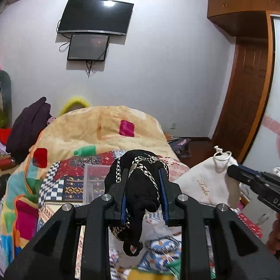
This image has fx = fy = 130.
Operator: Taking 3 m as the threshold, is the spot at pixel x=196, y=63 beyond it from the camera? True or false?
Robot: False.
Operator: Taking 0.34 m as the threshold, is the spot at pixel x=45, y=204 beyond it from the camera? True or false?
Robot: False.
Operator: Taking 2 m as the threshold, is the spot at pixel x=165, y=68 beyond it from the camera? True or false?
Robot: False.
